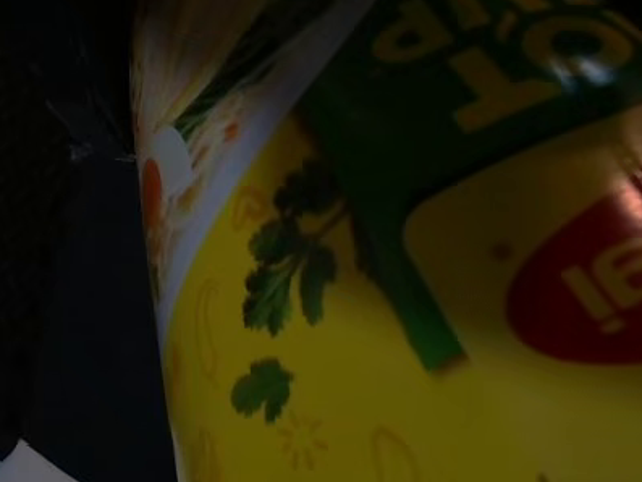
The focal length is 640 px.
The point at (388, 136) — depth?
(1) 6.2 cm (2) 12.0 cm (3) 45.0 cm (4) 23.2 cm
(1) 6.2 cm
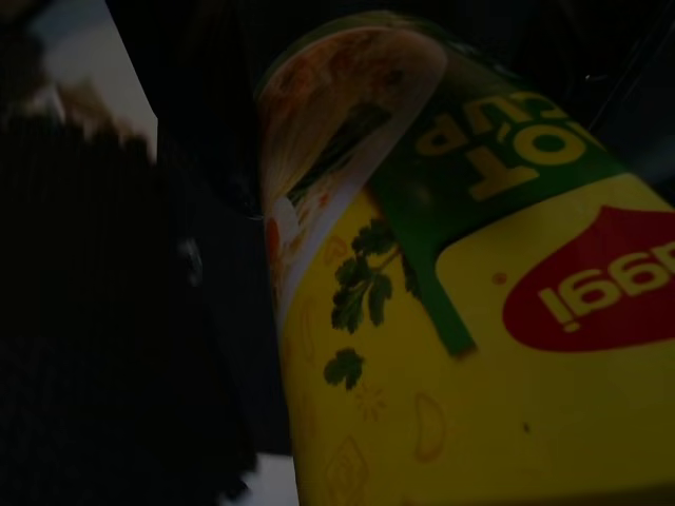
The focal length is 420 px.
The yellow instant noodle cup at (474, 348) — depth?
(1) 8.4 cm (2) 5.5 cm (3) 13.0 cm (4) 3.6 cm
(2) 5.5 cm
